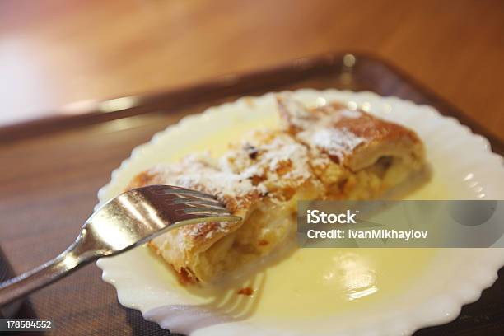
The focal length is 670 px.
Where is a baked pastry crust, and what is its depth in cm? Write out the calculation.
Location: (282, 181)
Endpoints: (151, 243), (403, 127)
Size in the image = √((403 - 151)² + (243 - 127)²) = 277 px
True size ≈ 12.5 cm
Distance from the camera = focal length × true size / size in the image = 670 × 12.5 / 277 = 30.2 cm
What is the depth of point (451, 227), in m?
0.292
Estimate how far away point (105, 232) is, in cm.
24.9
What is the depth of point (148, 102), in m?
0.402
